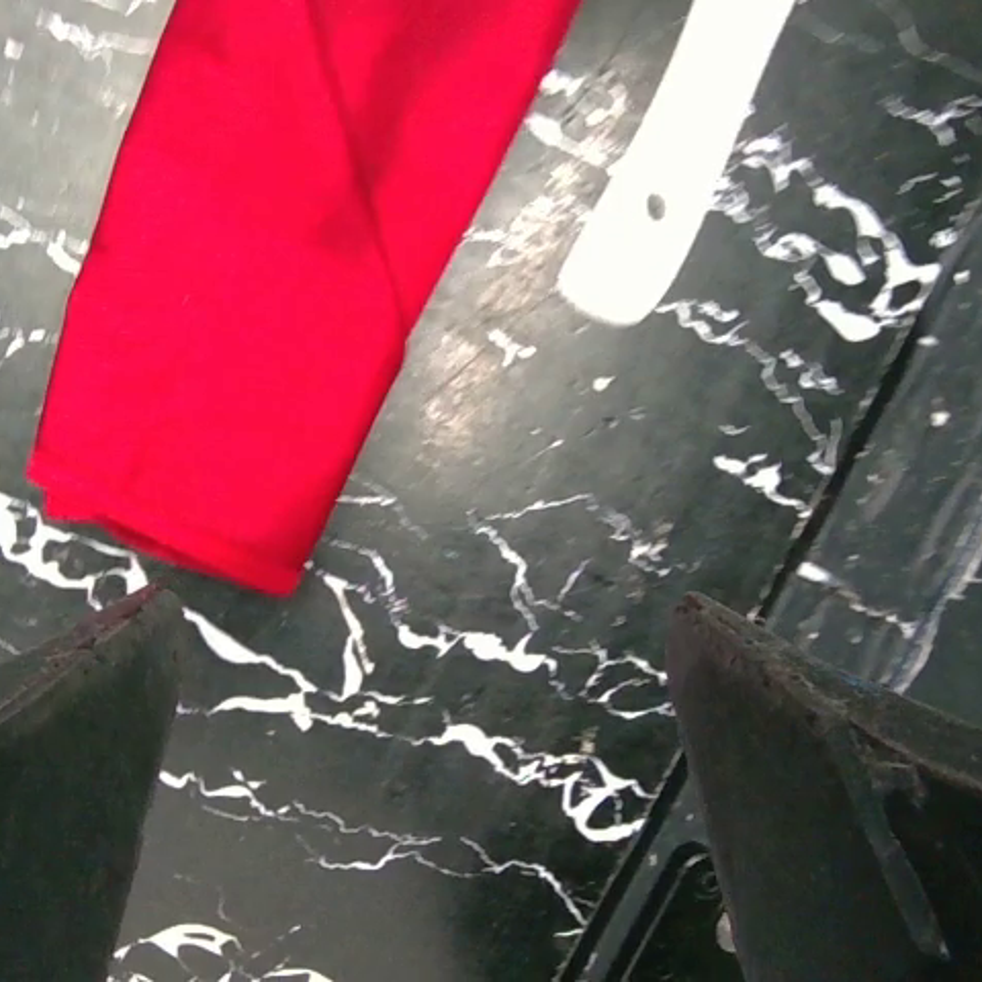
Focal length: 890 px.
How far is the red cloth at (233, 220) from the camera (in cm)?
24.6
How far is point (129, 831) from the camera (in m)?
0.122
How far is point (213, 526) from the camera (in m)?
0.254
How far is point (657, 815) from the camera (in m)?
0.334
